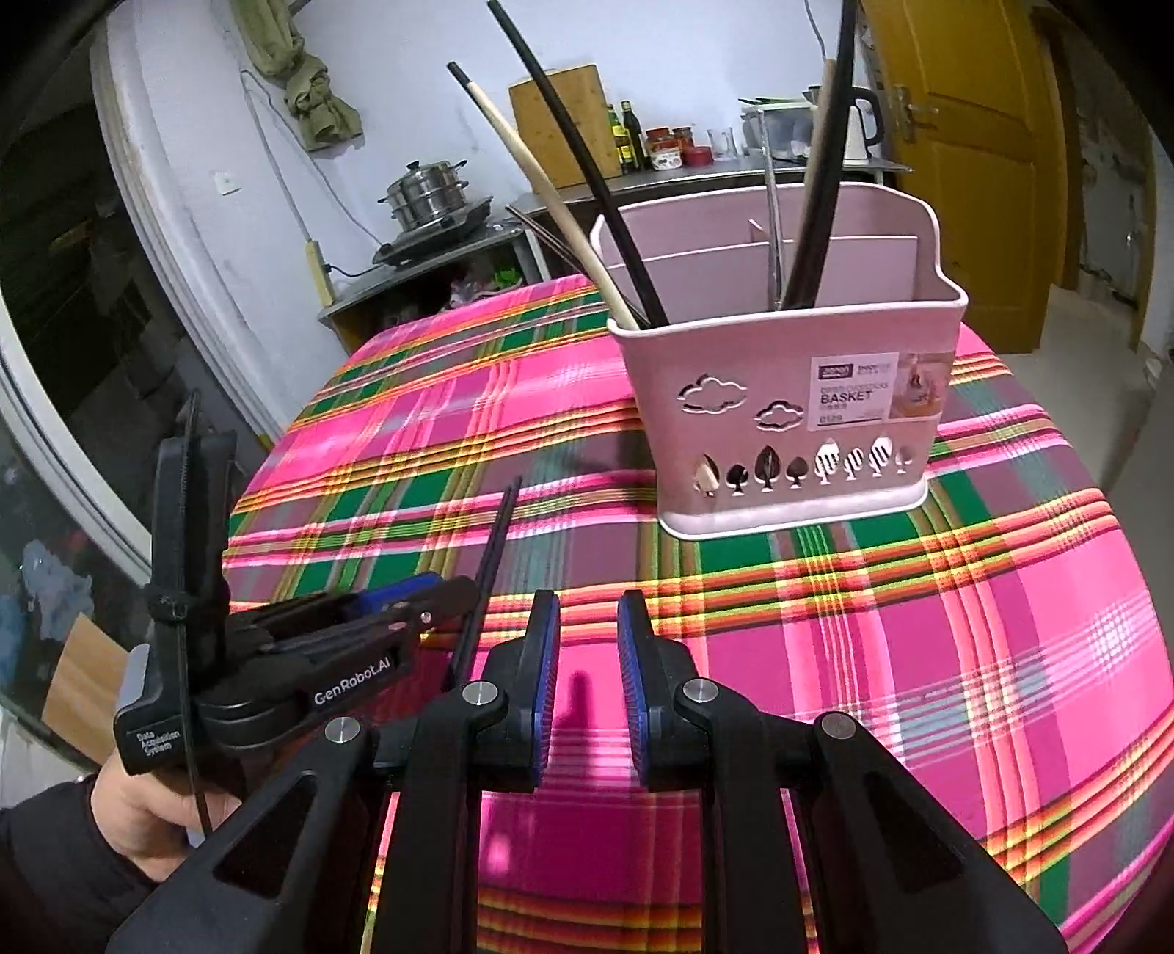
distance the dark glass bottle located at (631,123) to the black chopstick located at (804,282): 1.504 m.
